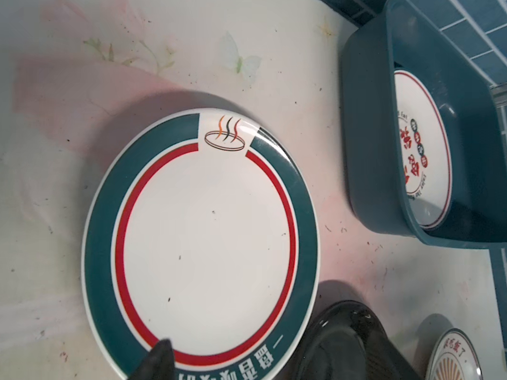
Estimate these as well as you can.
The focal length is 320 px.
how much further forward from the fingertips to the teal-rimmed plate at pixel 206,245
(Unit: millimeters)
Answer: 120 millimeters
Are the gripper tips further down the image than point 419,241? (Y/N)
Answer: Y
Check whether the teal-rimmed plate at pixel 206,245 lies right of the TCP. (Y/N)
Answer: N
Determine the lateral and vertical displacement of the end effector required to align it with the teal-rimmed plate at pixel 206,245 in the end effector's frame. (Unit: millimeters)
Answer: left by 43 millimeters and down by 61 millimeters
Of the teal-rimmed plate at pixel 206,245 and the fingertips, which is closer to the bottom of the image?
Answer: the fingertips
